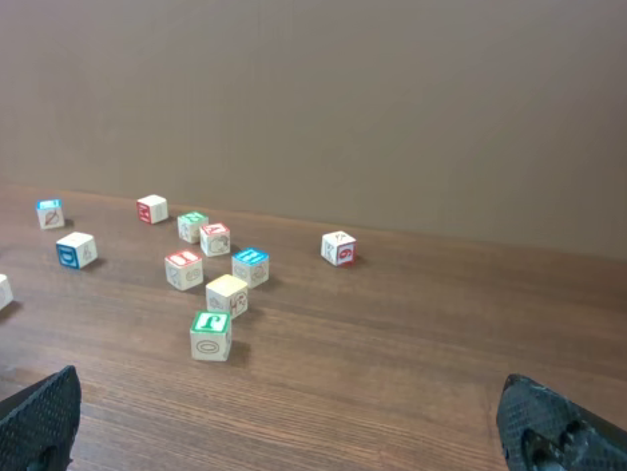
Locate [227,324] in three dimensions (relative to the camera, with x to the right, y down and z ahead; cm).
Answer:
(-7.3, 7.6, 36.5)

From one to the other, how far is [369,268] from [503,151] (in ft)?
0.744

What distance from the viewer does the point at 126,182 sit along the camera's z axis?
2.236ft

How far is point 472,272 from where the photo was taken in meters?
0.532

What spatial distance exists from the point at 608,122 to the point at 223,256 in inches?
18.96

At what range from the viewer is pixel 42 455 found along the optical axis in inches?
3.09

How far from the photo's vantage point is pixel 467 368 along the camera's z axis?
0.376 metres

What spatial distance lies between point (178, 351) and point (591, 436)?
34.8 centimetres

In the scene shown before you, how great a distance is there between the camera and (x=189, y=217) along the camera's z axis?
556 millimetres

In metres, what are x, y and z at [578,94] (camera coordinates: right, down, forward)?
(0.306, -0.163, 0.515)

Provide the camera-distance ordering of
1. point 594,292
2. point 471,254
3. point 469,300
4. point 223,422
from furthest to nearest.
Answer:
point 471,254 → point 594,292 → point 469,300 → point 223,422

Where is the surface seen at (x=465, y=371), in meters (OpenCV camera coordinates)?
(0.129, 0.115, 0.374)

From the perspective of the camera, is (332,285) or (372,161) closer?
(332,285)

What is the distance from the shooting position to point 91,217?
2.004 ft

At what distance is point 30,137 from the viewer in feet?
2.233

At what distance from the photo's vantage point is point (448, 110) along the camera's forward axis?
1.802 ft

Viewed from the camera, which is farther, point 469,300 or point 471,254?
point 471,254

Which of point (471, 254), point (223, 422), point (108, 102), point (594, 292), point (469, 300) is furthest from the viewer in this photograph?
point (108, 102)

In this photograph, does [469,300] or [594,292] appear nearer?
[469,300]

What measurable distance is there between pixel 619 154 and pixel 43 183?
84.7cm

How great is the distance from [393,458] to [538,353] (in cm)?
19.1

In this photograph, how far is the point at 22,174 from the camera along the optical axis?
0.715m

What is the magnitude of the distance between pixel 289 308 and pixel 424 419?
17.0cm
